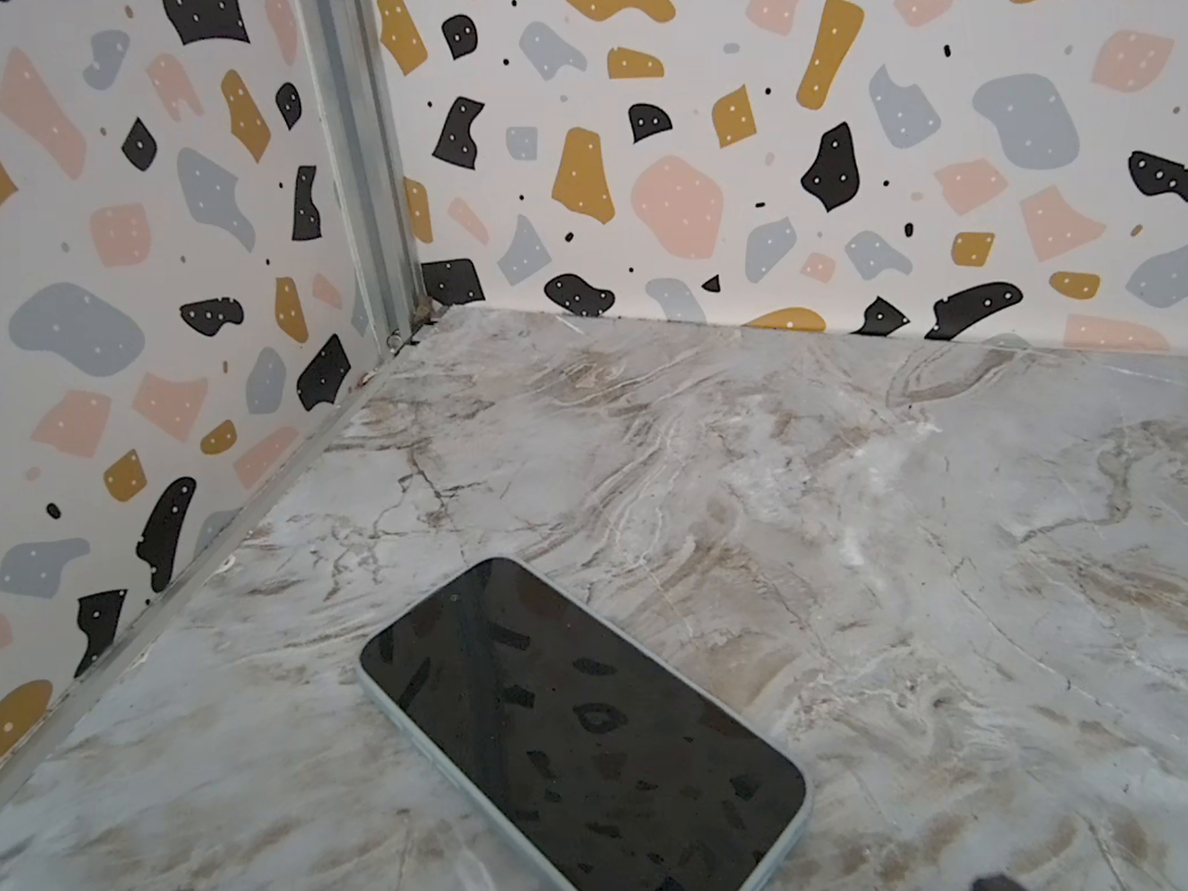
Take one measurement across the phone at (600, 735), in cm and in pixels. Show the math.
Real size ≈ 7.2 cm
Edges: (503, 829), (670, 669)
Apparent size = √((670 − 503)² + (829 − 669)²) = 231 px
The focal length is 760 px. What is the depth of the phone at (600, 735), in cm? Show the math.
Distance from the camera = focal length × real size / apparent size = 760 × 7.2 / 231 = 23.7 cm
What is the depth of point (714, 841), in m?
0.211
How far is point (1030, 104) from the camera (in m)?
0.403
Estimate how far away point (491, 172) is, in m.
0.497
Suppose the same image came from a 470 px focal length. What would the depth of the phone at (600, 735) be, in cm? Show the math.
Distance from the camera = focal length × real size / apparent size = 470 × 7.2 / 231 = 14.6 cm
